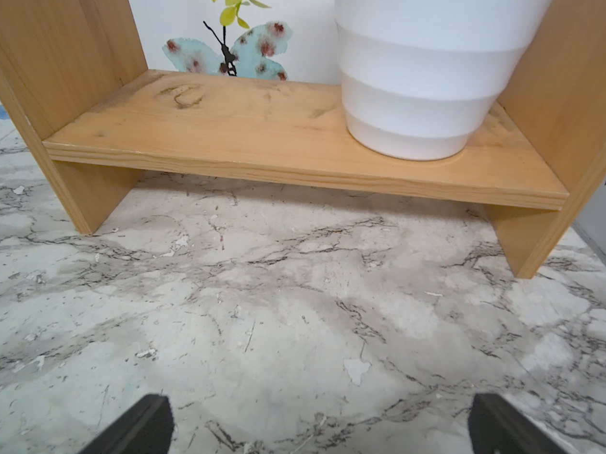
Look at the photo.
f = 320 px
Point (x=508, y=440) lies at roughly 8 centimetres from the camera.
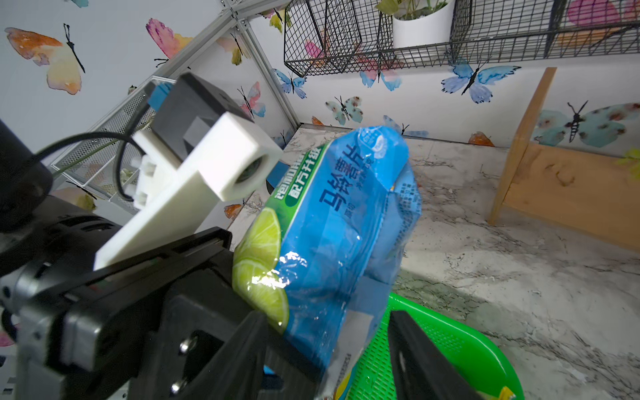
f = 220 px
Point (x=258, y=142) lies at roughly 9 centimetres from the camera.
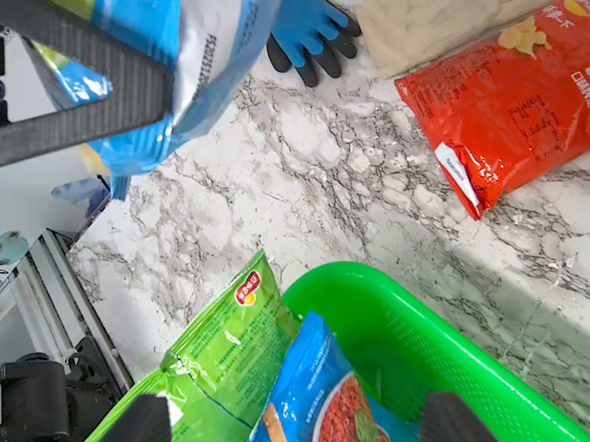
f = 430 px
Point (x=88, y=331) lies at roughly 59 centimetres from the camera.
